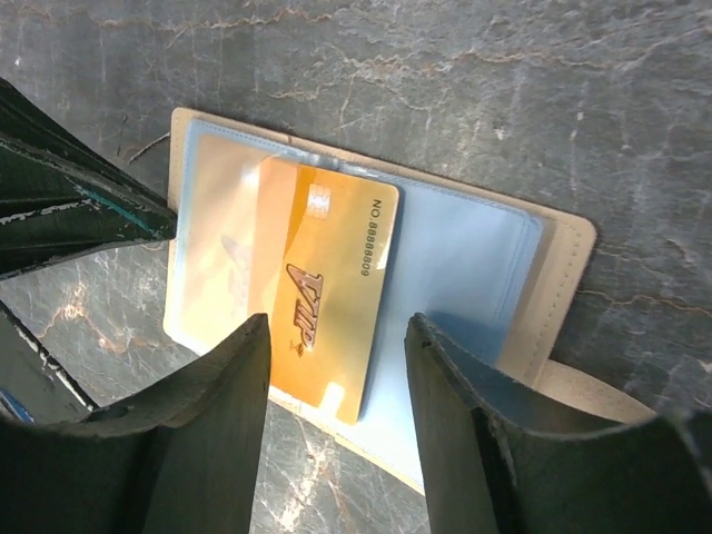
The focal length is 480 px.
| lens-to-pixel (517, 199) distance | 13.6 centimetres |
| lens-to-pixel (269, 470) distance | 20.8 centimetres |
| lens-to-pixel (350, 253) distance | 15.7 centimetres |
